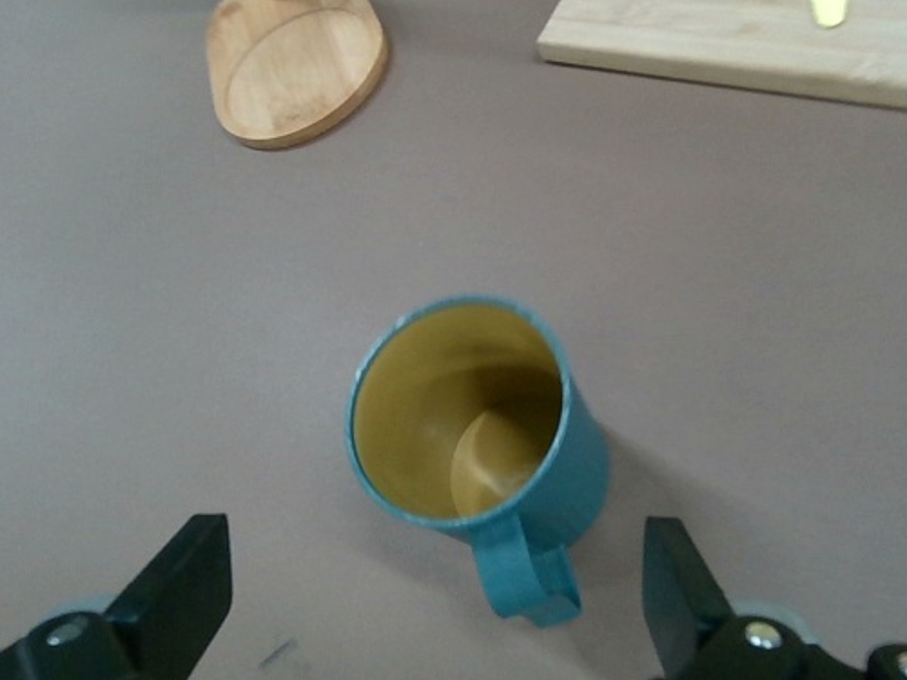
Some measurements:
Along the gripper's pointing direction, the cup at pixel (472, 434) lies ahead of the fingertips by 0.166 m.
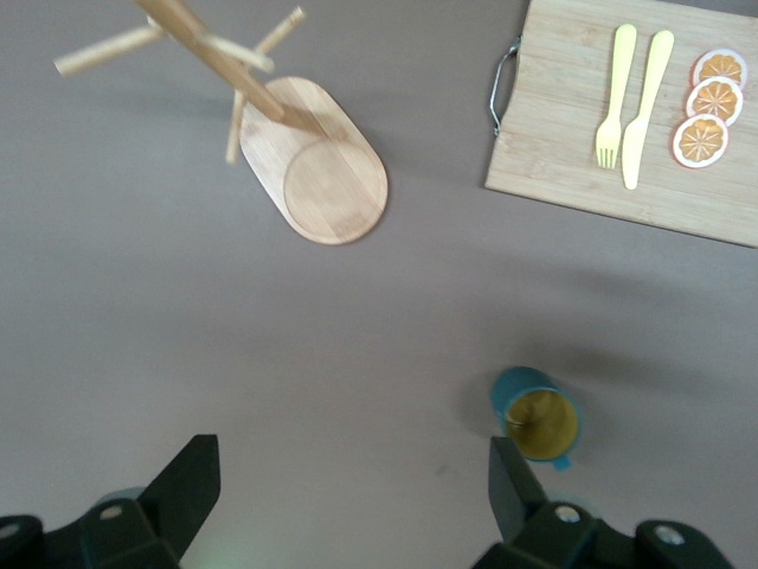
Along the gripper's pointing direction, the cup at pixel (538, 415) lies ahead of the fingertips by 0.379 m.
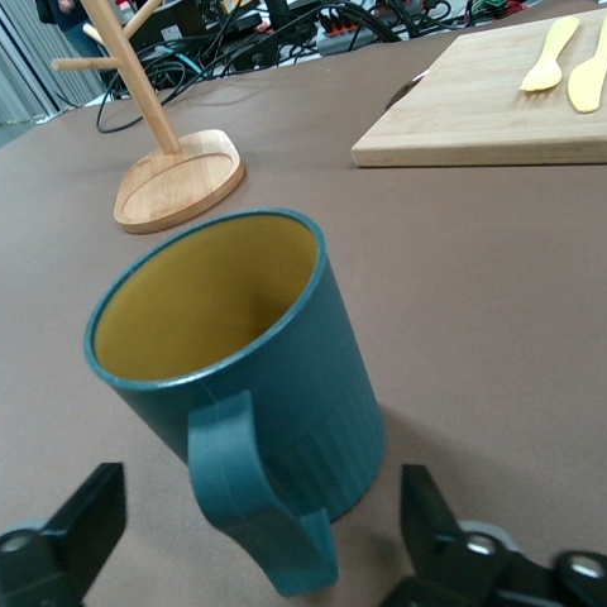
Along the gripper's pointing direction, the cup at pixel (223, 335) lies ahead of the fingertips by 0.047 m.
